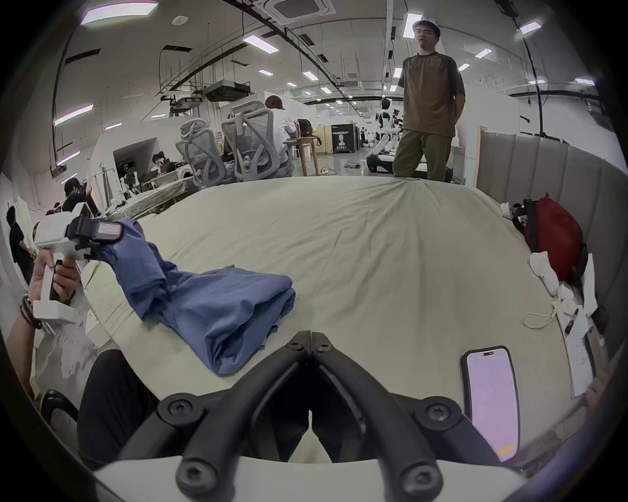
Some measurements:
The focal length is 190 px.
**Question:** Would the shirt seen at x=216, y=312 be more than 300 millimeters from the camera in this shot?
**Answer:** No.

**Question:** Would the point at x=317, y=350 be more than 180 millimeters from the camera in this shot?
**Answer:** No.

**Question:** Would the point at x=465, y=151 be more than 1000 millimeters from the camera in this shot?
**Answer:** Yes.

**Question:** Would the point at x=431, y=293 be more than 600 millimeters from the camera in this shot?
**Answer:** No.

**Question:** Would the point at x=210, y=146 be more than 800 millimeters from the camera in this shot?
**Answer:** Yes.

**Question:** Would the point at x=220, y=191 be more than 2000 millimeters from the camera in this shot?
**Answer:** No.

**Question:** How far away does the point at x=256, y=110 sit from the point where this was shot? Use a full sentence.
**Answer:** From the viewpoint of this photo, the point at x=256, y=110 is 1140 millimeters away.

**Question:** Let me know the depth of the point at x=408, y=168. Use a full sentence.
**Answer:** From the viewpoint of this photo, the point at x=408, y=168 is 1201 millimeters away.

